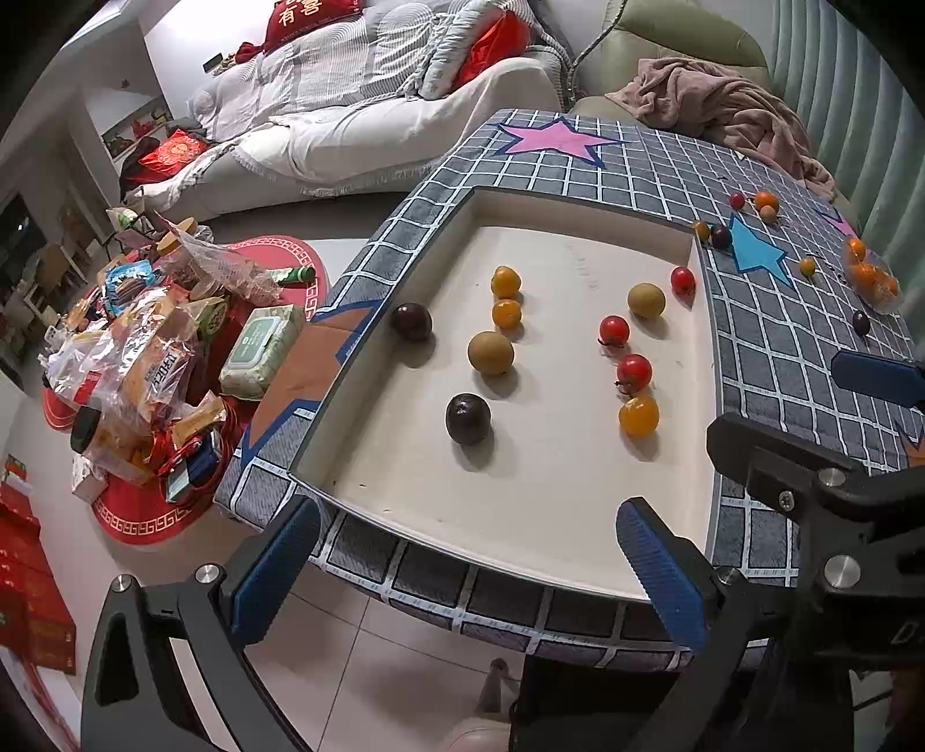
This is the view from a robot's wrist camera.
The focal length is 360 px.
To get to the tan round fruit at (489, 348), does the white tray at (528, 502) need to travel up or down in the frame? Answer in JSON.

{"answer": "up"}

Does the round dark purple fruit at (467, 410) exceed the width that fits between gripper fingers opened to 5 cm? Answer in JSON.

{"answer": false}

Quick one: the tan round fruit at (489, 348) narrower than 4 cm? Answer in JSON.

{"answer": true}

